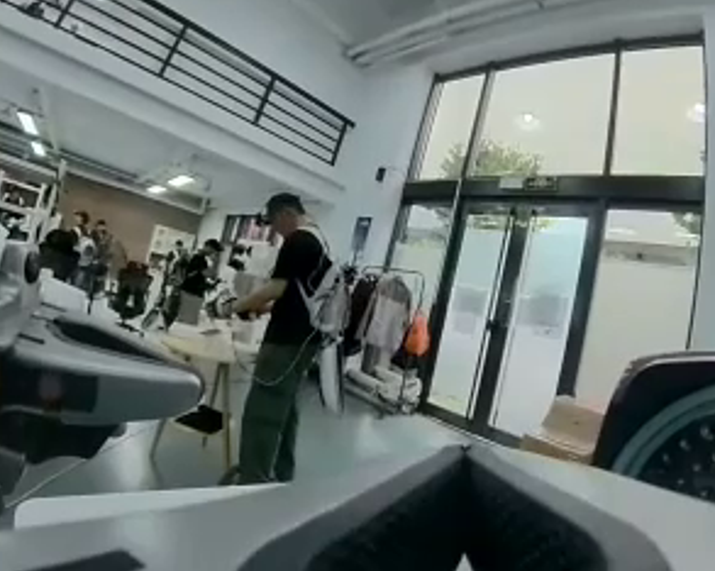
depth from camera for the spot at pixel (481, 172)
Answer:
3984mm
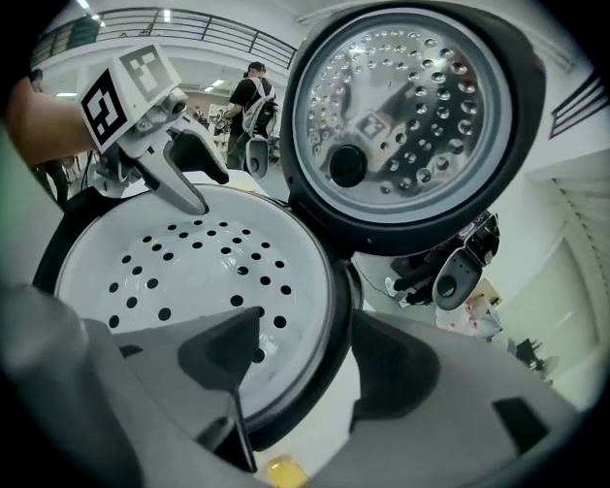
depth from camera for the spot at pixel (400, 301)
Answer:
1460mm
